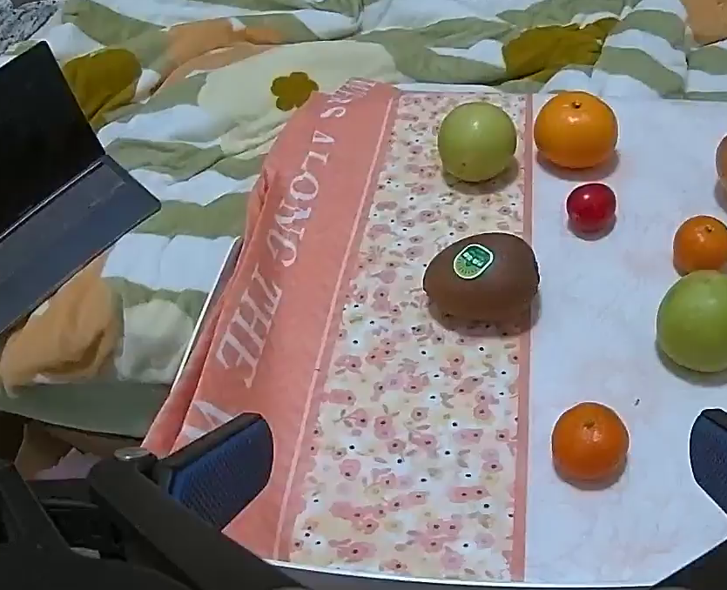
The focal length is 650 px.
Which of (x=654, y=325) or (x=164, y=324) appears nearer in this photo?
(x=654, y=325)

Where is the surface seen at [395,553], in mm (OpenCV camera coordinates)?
(11, 118, 281)

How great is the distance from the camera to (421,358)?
355mm

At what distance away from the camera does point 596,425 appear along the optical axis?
0.279m

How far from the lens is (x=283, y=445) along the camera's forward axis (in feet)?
1.094

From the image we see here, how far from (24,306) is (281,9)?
0.651 m

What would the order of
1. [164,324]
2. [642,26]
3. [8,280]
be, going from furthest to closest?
1. [642,26]
2. [8,280]
3. [164,324]

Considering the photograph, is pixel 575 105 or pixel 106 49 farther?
pixel 106 49

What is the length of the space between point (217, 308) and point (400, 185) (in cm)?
16.9

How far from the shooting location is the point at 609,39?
0.834 m

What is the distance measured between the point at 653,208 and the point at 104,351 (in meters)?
0.601

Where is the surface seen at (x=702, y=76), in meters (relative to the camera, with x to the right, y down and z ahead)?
(0.493, -0.328, 0.833)

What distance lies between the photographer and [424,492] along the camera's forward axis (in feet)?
0.986

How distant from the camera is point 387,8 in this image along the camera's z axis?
1024 millimetres

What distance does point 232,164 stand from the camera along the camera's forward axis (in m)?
0.842

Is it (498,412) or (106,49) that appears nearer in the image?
(498,412)

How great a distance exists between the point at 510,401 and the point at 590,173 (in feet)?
0.642

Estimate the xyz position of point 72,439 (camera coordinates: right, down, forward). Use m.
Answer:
(-0.417, 0.201, 0.841)

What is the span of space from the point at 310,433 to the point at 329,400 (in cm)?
2.2

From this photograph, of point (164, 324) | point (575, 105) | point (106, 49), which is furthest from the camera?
point (106, 49)

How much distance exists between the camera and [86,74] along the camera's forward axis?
0.975 meters

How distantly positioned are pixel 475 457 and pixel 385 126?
289 millimetres

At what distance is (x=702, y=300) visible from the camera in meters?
0.295
